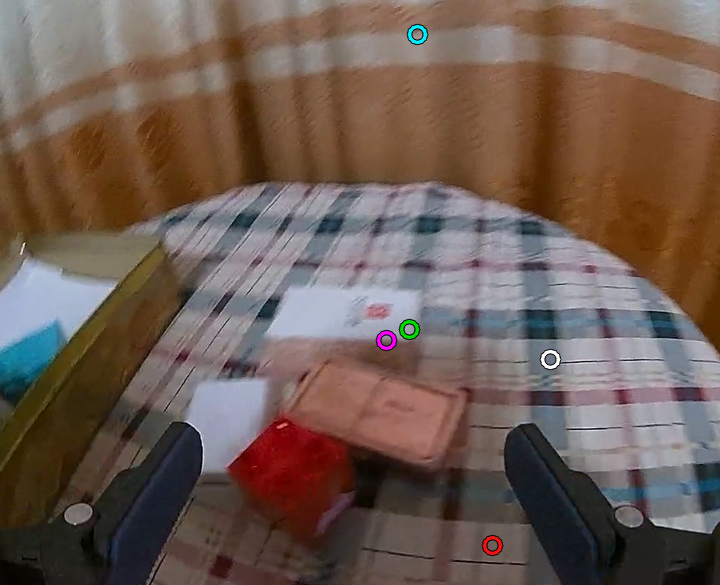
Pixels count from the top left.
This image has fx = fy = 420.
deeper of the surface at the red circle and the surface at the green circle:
The surface at the green circle
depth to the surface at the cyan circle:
34.2 cm
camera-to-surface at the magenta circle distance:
19.7 cm
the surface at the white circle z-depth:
20.1 cm
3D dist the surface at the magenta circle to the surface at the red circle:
10.5 cm
